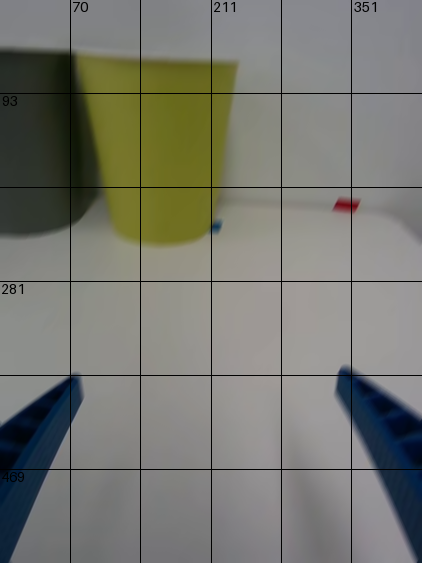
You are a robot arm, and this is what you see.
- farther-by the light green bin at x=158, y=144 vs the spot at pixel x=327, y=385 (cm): 10.3
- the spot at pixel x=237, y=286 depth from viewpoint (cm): 41.6
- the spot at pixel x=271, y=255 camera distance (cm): 48.5
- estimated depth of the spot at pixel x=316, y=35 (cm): 49.4
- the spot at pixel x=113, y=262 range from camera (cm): 44.4
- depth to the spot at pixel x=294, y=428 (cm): 26.1
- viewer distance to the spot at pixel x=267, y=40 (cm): 49.8
